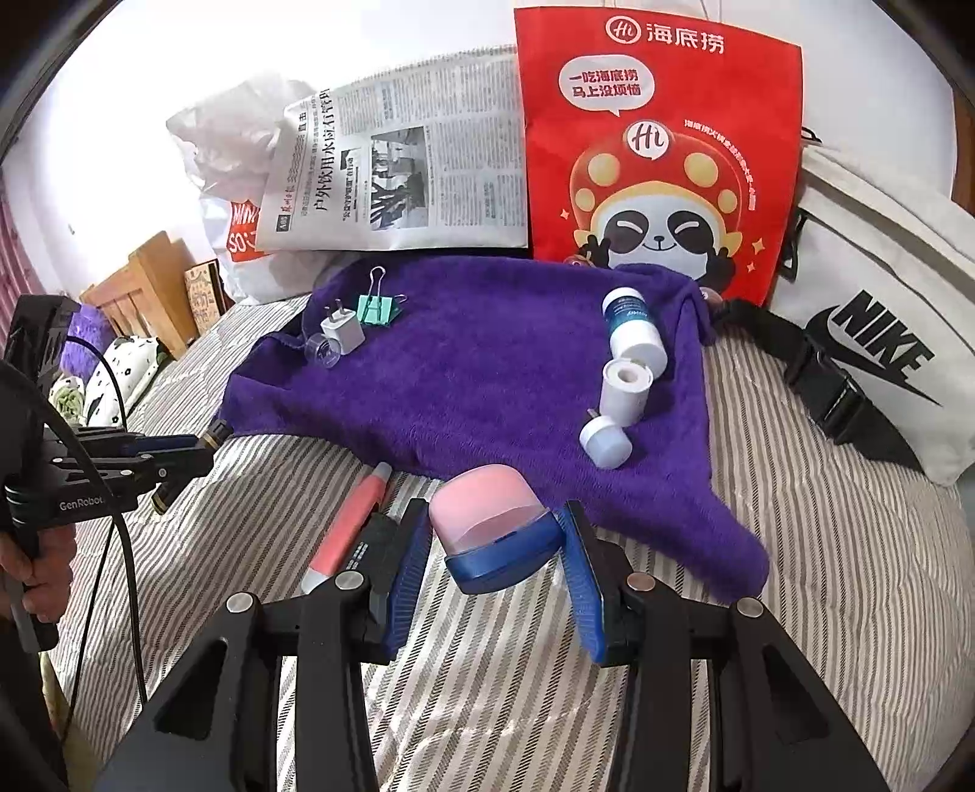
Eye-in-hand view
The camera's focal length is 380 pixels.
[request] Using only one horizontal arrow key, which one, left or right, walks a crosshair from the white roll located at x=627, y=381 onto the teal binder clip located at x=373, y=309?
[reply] Left.
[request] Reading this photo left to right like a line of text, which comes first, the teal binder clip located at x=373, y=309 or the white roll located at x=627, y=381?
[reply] The teal binder clip.
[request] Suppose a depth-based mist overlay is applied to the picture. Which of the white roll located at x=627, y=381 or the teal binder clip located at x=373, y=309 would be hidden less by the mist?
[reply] The white roll.
